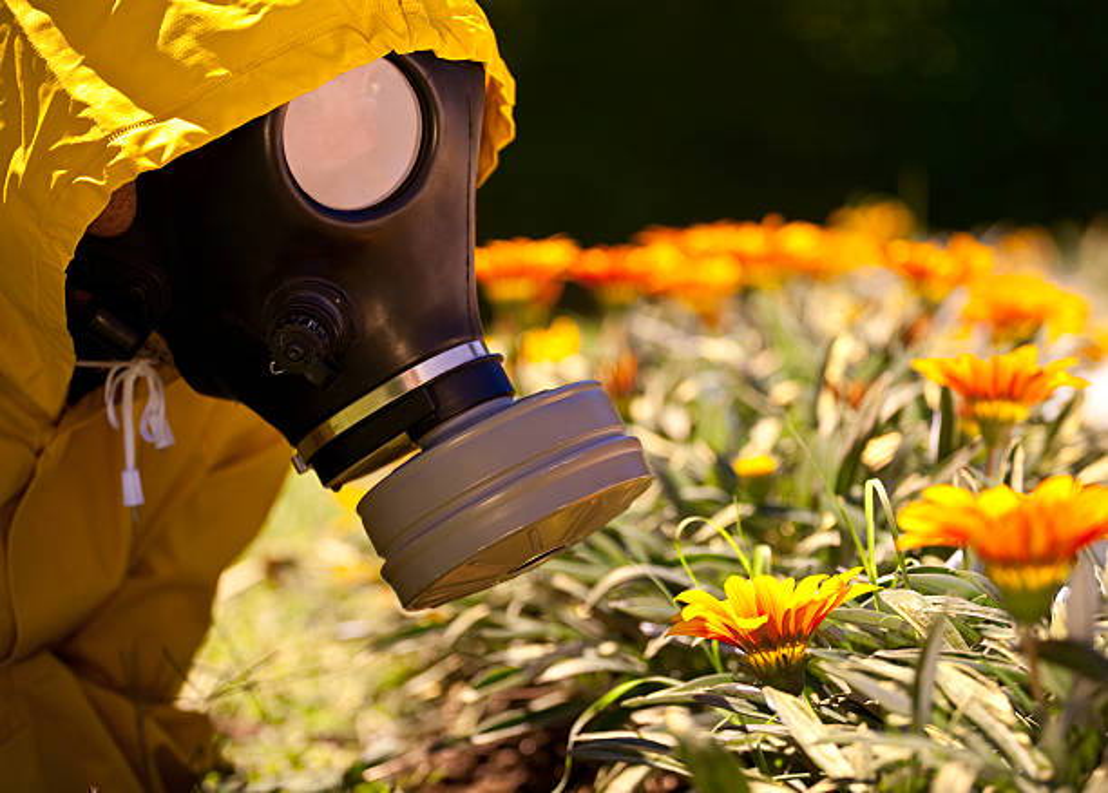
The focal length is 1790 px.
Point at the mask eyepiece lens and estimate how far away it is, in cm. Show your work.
Pixel: (353, 136)
Edges: (306, 194), (404, 76)
Size in pixels = √((404 - 306)² + (194 - 76)²) = 153 px
Physical size ≈ 5.7 cm
Depth = focal length × physical size / size in pixels = 1790 × 5.7 / 153 = 66.7 cm
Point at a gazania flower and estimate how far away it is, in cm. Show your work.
Pixel: (768, 620)
Edges: (668, 632), (877, 587)
Size in pixels = √((877 - 668)² + (632 - 587)²) = 214 px
Physical size ≈ 7.7 cm
Depth = focal length × physical size / size in pixels = 1790 × 7.7 / 214 = 64.4 cm
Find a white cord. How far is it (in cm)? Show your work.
Pixel: (147, 419)
Edges: (127, 361), (142, 502)
Size in pixels = √((142 - 127)² + (502 - 361)²) = 142 px
Physical size ≈ 5.9 cm
Depth = focal length × physical size / size in pixels = 1790 × 5.9 / 142 = 74.4 cm
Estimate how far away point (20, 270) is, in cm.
65.8
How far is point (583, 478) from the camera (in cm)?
67.5
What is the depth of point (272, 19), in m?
0.643
